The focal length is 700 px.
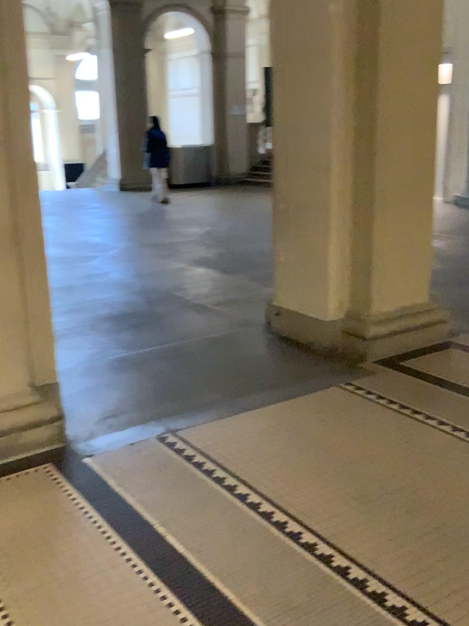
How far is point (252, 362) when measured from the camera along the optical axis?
14.1ft

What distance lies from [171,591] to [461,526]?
105cm

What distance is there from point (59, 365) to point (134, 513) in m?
1.88

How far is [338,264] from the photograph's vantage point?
4.37 m

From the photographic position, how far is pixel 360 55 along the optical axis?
403 cm

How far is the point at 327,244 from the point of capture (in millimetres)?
4369

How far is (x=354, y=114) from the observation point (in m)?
4.13

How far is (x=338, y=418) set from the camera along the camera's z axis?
3.45 meters

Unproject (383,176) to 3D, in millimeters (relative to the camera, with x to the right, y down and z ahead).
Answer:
(893, -819, 4182)

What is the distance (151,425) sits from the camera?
3.43 m

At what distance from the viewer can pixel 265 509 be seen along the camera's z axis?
261 centimetres

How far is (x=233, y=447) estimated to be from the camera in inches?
123

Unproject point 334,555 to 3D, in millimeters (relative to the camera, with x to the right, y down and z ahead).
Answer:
(330, 800, 2327)

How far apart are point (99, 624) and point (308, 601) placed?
2.01 feet

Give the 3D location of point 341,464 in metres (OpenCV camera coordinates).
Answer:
(0.45, 0.63, 2.95)

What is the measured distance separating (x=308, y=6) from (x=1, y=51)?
6.56ft

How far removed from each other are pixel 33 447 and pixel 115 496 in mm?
566

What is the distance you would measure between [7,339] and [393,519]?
5.78ft
